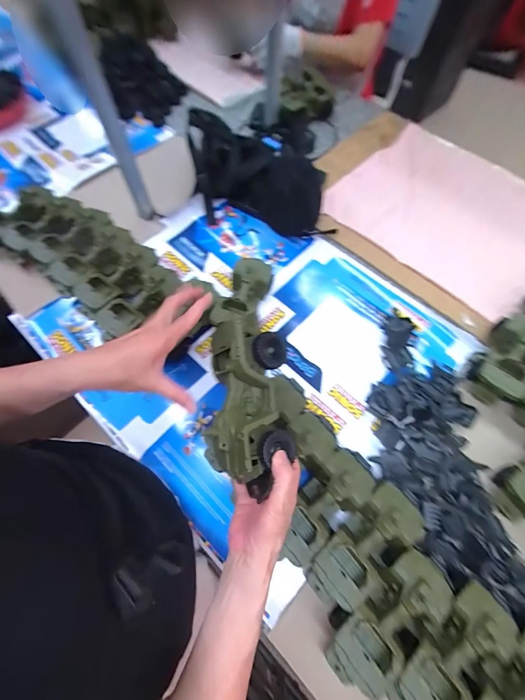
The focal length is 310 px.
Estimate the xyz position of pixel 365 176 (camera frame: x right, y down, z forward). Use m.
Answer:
(0.258, -0.435, 0.780)

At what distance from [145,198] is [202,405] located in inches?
20.01

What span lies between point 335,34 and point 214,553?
1433mm

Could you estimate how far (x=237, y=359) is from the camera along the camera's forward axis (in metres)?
0.343

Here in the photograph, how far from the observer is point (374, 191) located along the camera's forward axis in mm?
774

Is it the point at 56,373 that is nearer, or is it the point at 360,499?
the point at 56,373

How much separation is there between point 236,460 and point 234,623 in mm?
135

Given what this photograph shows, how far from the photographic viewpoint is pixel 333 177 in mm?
879

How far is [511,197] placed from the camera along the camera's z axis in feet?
2.570

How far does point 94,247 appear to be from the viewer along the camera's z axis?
2.088 feet

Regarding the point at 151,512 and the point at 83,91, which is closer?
the point at 151,512

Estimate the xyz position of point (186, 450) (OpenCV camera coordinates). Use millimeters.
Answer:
(-135, 179, 551)

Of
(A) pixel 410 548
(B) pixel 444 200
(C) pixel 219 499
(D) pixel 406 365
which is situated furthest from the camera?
(B) pixel 444 200

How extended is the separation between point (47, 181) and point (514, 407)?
112.3 cm

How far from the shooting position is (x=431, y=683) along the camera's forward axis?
1.248 ft

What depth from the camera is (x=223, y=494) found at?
528 millimetres

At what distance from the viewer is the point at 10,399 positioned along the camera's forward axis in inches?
11.87

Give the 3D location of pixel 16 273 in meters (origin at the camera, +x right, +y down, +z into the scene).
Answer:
(-0.566, -0.175, 0.714)

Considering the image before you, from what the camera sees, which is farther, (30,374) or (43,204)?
(43,204)

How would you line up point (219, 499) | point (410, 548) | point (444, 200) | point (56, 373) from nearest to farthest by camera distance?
point (56, 373)
point (410, 548)
point (219, 499)
point (444, 200)

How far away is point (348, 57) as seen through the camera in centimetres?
106.9

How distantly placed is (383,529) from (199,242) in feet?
2.203

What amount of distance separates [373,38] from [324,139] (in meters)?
0.474
